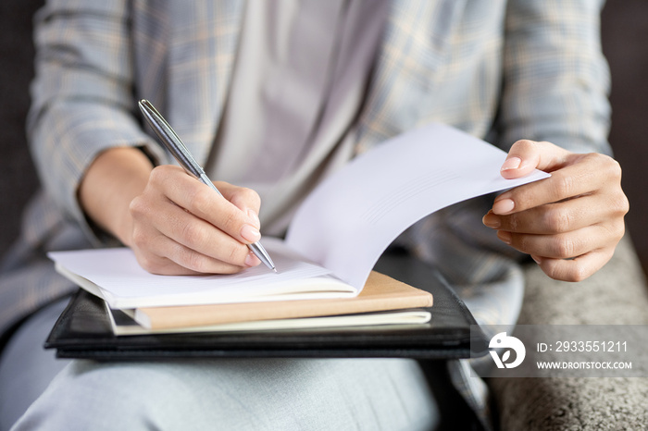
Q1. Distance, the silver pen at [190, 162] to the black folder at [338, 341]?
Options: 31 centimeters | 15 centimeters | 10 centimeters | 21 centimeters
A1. 15 centimeters

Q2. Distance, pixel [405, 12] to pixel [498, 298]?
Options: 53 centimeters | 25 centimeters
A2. 25 centimeters

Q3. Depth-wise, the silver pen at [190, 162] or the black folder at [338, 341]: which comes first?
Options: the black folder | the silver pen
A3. the black folder

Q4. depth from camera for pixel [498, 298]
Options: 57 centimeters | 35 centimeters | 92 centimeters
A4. 57 centimeters

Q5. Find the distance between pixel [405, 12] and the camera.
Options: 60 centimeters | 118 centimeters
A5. 60 centimeters

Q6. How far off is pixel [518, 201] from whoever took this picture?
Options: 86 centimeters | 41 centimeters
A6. 41 centimeters

